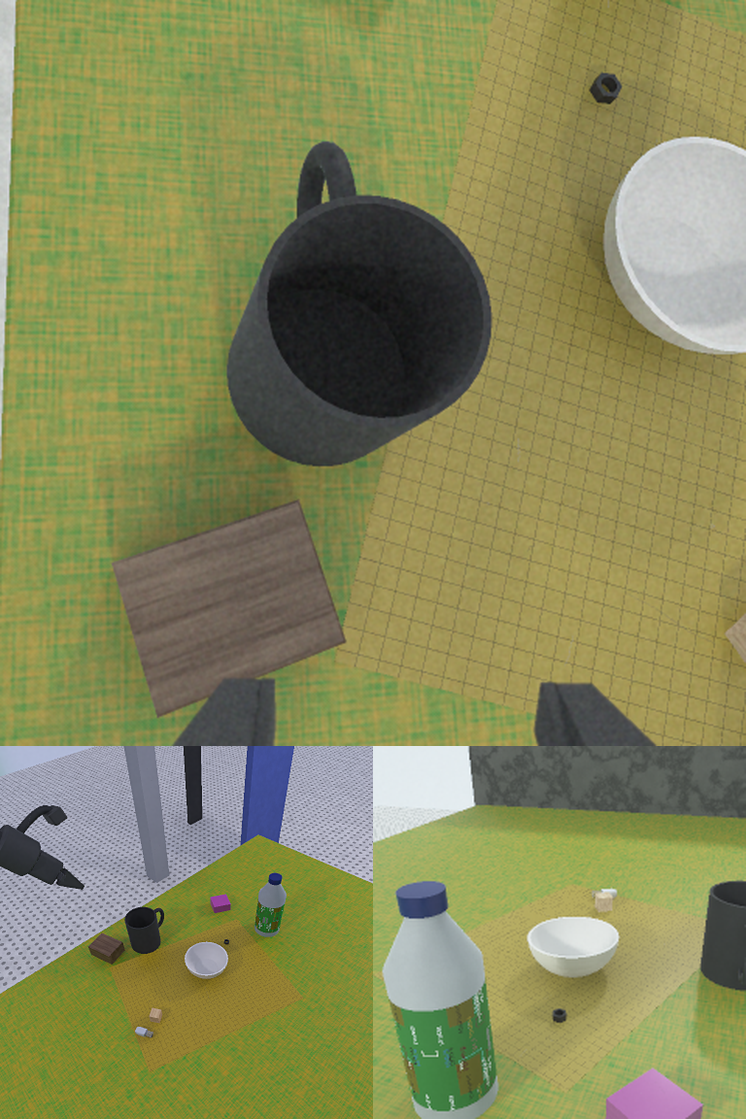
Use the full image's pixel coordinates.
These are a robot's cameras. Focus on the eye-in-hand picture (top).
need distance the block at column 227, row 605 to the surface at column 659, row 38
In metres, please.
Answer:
around 0.362 m
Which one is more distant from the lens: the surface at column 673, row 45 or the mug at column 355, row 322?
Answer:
the surface at column 673, row 45
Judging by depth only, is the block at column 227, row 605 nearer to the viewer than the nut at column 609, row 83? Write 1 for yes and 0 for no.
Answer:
1
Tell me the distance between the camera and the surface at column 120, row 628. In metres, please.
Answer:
around 0.321 m
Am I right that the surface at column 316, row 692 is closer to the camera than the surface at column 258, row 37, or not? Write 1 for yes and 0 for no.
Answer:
1
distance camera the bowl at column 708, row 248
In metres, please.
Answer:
around 0.429 m
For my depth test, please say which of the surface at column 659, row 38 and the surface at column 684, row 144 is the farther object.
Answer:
the surface at column 659, row 38
